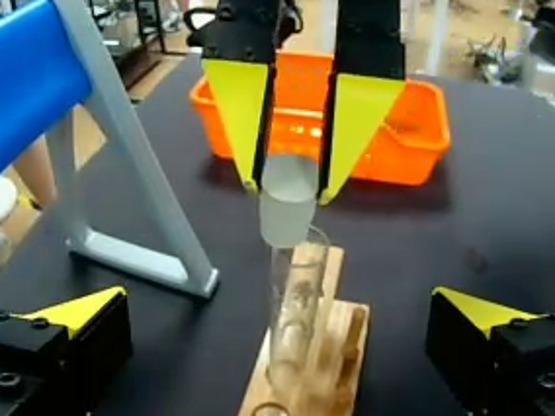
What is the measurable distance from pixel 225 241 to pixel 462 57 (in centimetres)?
266.1

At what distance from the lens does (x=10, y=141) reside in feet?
0.599

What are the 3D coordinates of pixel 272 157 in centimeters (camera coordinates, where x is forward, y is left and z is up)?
(12.4, 0.1, 1.5)

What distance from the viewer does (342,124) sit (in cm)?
11.3

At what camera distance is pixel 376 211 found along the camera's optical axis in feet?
1.455

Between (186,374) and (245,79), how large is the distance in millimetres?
274

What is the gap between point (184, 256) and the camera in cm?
33.9

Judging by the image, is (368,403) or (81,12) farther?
(368,403)

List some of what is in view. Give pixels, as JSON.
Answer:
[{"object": "tube", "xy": [294, 270]}]

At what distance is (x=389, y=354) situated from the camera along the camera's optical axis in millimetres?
325

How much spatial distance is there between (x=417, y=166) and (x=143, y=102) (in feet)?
1.374

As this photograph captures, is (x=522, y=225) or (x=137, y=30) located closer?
(x=522, y=225)

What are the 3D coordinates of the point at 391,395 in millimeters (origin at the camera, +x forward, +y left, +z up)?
(300, -89, -152)

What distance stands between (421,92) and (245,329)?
372 mm

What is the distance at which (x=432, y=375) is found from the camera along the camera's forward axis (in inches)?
12.11

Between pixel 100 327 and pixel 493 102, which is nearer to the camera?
pixel 100 327

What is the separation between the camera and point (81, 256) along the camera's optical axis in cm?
39.8

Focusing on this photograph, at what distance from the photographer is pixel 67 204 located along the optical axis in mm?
353
